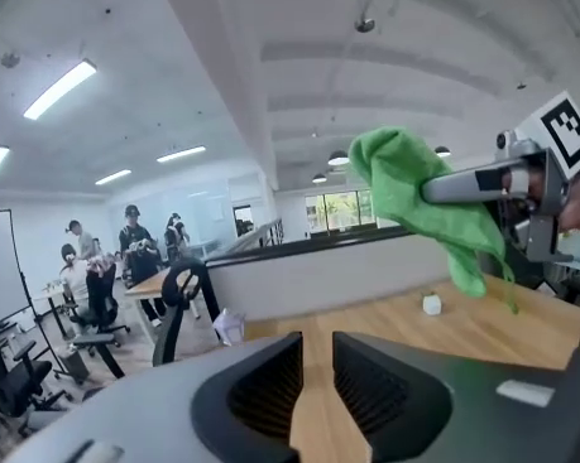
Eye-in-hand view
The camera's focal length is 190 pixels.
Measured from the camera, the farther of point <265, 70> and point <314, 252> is point <265, 70>.
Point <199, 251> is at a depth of fifteen feet.
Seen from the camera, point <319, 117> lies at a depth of fifteen feet.
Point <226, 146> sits seventeen feet from the camera.
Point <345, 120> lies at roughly fifteen feet from the camera.
